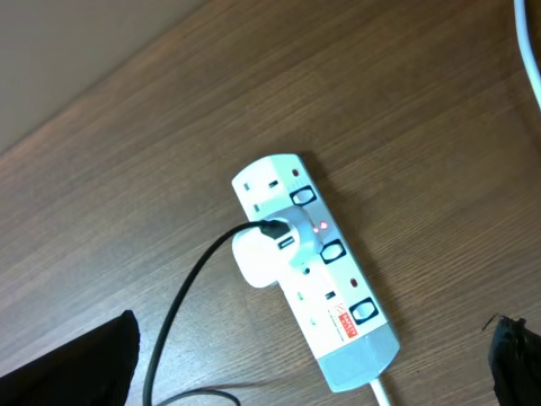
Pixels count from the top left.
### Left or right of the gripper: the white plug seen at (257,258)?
left

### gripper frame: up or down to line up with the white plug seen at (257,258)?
down

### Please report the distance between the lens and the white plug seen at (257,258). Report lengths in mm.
287 mm

